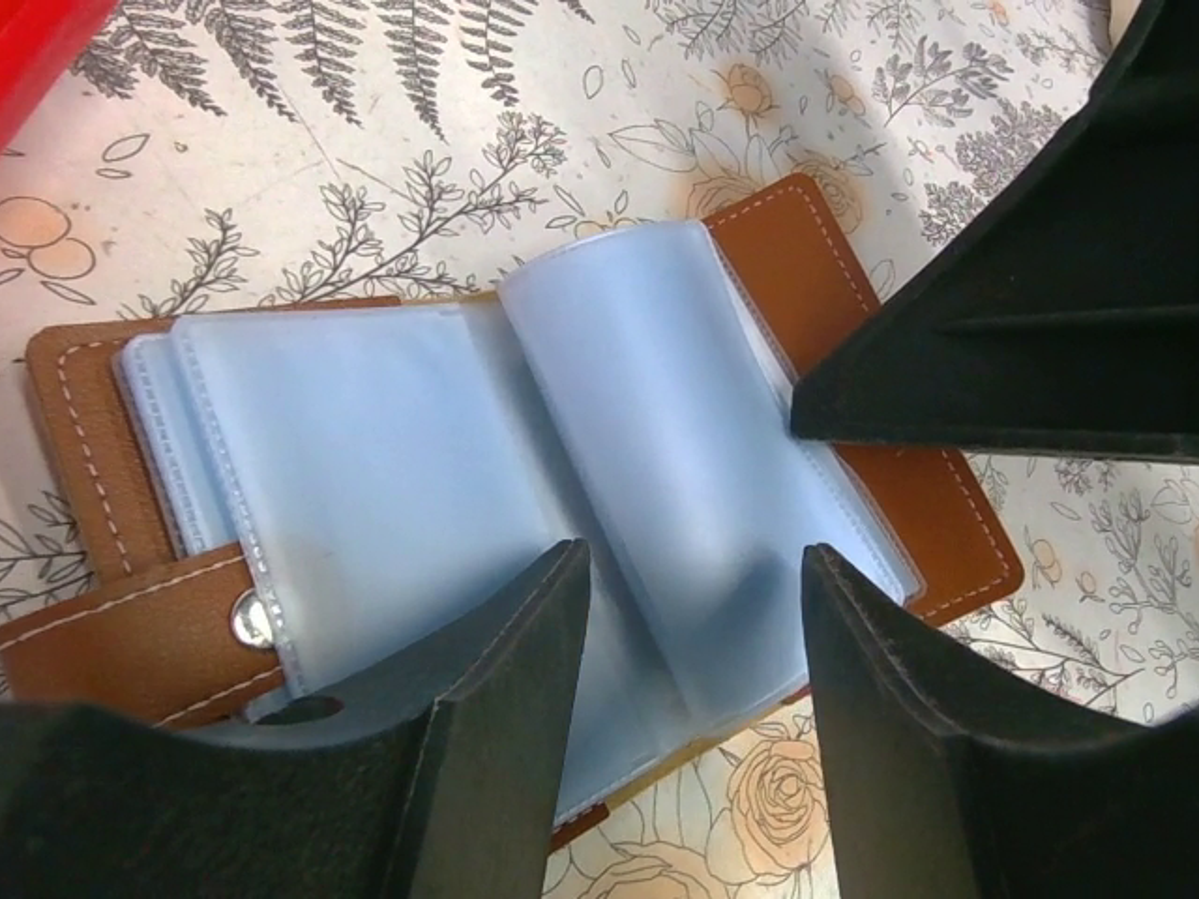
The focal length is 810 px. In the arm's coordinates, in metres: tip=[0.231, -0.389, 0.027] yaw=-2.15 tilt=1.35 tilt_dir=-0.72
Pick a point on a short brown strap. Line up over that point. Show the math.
Short brown strap: at (133, 647)
Spot straight below the gripper: (696, 559)
Offset right in the image ≈ -0.082 m
Offset up in the image ≈ -0.025 m
Image right, in the arm's axes = (cos(yaw), sin(yaw)) = (cos(-2.15), sin(-2.15)) = (-0.547, -0.837)
Image up, in the arm's axes = (-sin(yaw), cos(yaw)) = (0.837, -0.547)
Move = offset right × image right + offset up × image up = -0.082 × (-0.547, -0.837) + (-0.025) × (0.837, -0.547) = (0.024, 0.082) m
New position = tip + move = (0.231, -0.389) + (0.024, 0.082) = (0.255, -0.307) m
Length of the move = √(0.024² + 0.082²) = 0.085 m
Lined up before the move (within 0.02 m)? 0.085 ≥ 0.02, so no
